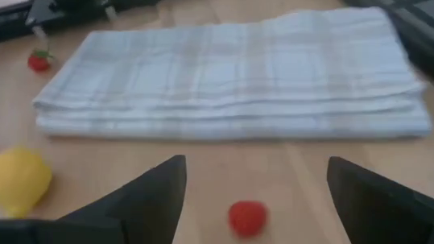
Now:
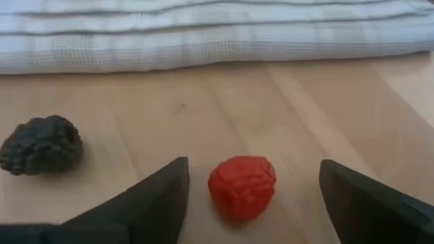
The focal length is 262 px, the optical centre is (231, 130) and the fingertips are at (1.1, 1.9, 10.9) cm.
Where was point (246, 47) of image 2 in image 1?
[267, 131]
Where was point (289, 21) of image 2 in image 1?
[298, 114]
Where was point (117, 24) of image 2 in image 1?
[194, 114]
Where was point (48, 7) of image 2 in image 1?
[162, 103]
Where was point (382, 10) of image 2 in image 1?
[371, 106]
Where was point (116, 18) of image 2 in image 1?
[194, 110]
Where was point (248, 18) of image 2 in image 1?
[270, 113]
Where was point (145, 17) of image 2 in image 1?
[209, 110]
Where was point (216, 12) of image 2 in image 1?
[250, 108]
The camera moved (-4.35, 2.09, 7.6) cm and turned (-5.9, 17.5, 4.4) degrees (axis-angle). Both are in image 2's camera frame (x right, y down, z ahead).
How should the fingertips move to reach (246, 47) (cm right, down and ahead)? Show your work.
In image 1: (267, 131)
Lens distortion: small
Corrected for the turn = (267, 131) rotated by (5.9, -17.5, -4.4) degrees = (185, 104)
Disparity in x = 185 - 246 = -61 px
Pixels from centre = 185 - 231 = -46 px
Depth = (focal length * move right - pixels from centre * move ahead) / disparity = (262 * (-4.35) - (-46) * 7.6) / (-61) = (-1139.7 - (-349.6)) / (-61) = -790.1 / (-61) = 13.0 cm
Right of the camera = (x - centre x) * depth / focal length = (246 - 231) * 13.0 / 262 = 0.7 cm
Down from the camera = (y - centre y) * depth / focal length = (47 - 130) * 13.0 / 262 = -4.1 cm
Offset = (right, down, depth) - fingertips = (0.7, -4.1, 13.0) - (1.1, 1.9, 10.9) = (-0.4, -6.0, 2.1) cm
If I closed now, would that point be between the fingertips? no
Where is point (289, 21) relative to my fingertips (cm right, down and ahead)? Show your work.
In image 1: (298, 114)
Lens distortion: small
Corrected for the turn = (298, 114) rotated by (5.9, -17.5, -4.4) degrees = (214, 85)
Disparity in x = 214 - 289 = -75 px
Pixels from centre = 214 - 231 = -17 px
Depth = (focal length * move right - pixels from centre * move ahead) / disparity = (262 * (-4.35) - (-17) * 7.6) / (-75) = (-1139.7 - (-129.2)) / (-75) = -1010.5 / (-75) = 13.5 cm
Right of the camera = (x - centre x) * depth / focal length = (289 - 231) * 13.5 / 262 = 3.0 cm
Down from the camera = (y - centre y) * depth / focal length = (21 - 130) * 13.5 / 262 = -5.6 cm
Offset = (right, down, depth) - fingertips = (3.0, -5.6, 13.5) - (1.1, 1.9, 10.9) = (1.9, -7.5, 2.6) cm
If I closed now, would that point be between the fingertips? no
